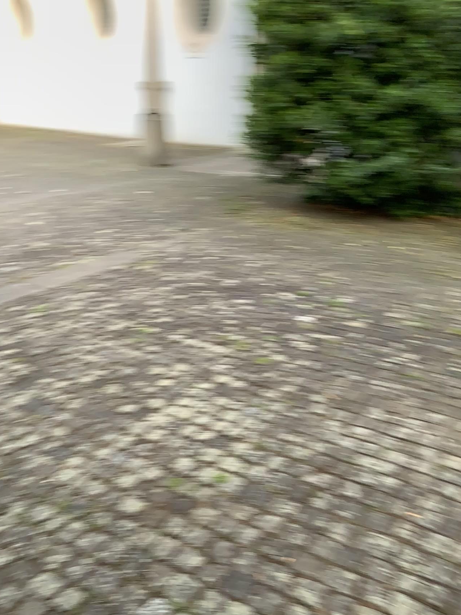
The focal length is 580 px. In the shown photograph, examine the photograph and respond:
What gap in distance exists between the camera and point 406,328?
3.78 meters

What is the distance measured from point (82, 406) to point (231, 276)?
88.7 inches

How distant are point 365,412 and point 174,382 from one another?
102 centimetres

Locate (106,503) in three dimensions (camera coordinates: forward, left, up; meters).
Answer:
(2.16, 0.47, -0.74)

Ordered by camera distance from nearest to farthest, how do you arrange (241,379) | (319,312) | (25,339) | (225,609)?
(225,609), (241,379), (25,339), (319,312)

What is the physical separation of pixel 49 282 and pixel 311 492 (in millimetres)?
3198

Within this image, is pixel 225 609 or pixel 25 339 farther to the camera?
pixel 25 339

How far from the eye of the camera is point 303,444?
2.52 m

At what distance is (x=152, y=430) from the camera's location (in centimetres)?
264

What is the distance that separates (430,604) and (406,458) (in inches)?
30.1

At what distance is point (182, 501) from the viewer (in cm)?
217

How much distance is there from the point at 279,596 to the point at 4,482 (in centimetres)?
121

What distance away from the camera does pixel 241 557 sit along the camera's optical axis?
190cm

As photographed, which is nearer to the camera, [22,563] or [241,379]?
[22,563]

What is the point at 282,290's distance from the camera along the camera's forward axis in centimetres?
453

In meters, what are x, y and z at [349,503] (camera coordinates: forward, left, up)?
(2.14, -0.45, -0.74)

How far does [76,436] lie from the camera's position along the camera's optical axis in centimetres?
260

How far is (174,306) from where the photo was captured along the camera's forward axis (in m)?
4.18

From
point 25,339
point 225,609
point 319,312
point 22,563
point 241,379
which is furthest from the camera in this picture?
point 319,312

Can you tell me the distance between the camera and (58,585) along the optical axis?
5.91 feet

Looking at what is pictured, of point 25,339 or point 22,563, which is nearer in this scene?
point 22,563

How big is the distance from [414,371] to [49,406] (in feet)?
6.41

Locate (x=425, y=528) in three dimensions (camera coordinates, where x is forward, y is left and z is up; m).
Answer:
(2.01, -0.69, -0.78)
